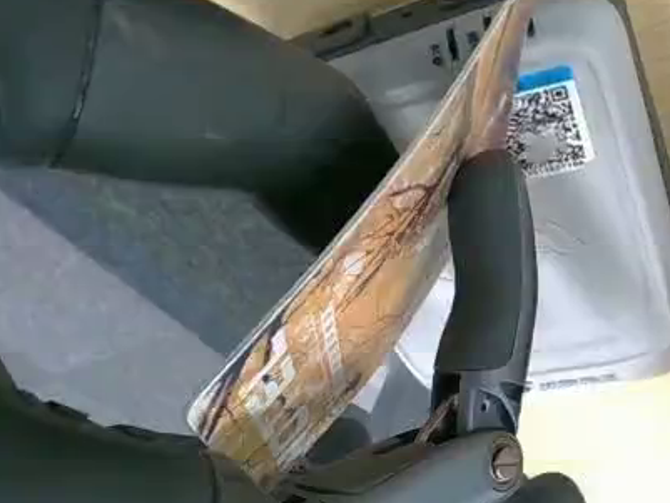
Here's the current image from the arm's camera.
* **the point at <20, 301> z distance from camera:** 1.703 meters
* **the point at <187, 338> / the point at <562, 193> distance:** 1.578 meters
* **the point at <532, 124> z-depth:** 0.149 meters
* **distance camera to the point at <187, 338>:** 1.677 meters
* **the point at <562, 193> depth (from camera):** 0.159 meters
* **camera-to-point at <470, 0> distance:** 0.149 meters
